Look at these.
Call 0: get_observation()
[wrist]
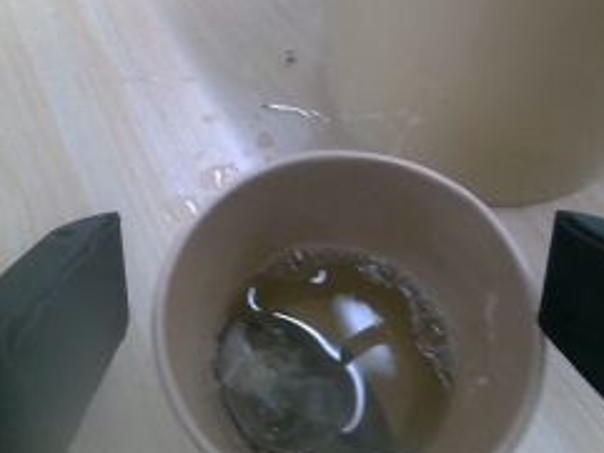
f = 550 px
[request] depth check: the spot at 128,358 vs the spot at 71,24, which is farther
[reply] the spot at 71,24
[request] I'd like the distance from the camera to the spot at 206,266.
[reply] approx. 4.1 inches
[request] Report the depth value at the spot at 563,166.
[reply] approx. 7.4 inches
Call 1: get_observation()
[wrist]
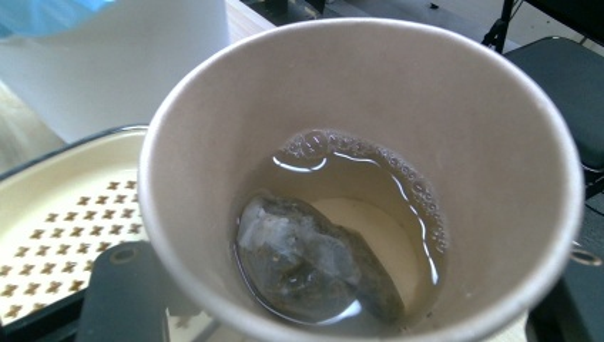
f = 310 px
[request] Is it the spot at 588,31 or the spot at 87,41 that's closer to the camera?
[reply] the spot at 87,41
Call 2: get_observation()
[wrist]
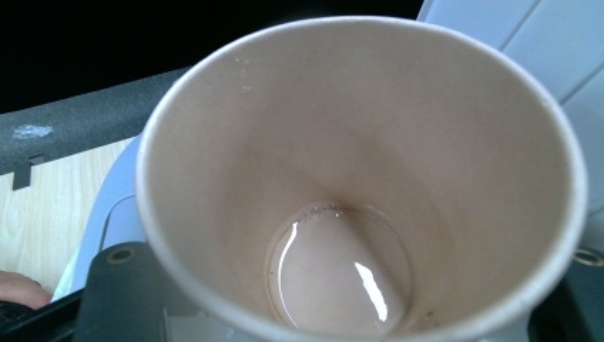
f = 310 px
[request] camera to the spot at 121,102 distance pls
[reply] approx. 56.2 inches
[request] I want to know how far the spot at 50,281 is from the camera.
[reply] approx. 14.2 inches
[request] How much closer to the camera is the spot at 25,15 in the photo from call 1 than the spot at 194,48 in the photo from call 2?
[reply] 48.8 inches
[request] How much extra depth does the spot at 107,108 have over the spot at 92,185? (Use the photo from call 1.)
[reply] approx. 2.1 inches
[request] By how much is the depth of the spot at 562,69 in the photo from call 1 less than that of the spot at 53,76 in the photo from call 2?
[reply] 17.7 inches
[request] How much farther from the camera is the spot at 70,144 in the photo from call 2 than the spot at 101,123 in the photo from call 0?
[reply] 42.3 inches
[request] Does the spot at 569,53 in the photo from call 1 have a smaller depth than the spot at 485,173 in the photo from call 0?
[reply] no
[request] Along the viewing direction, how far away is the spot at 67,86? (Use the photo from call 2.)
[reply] approx. 51.9 inches
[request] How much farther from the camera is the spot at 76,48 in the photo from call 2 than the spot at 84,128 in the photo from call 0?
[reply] 38.5 inches
